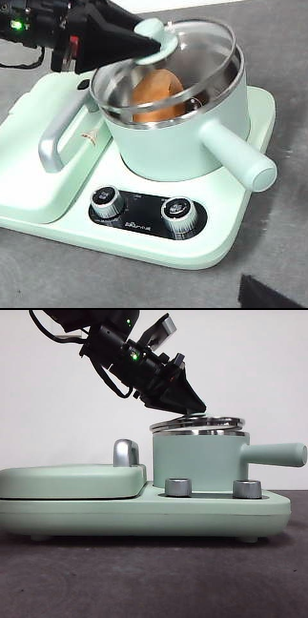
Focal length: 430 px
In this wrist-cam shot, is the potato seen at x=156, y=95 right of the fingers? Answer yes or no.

yes

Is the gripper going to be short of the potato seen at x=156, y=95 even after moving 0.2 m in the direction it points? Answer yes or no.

yes

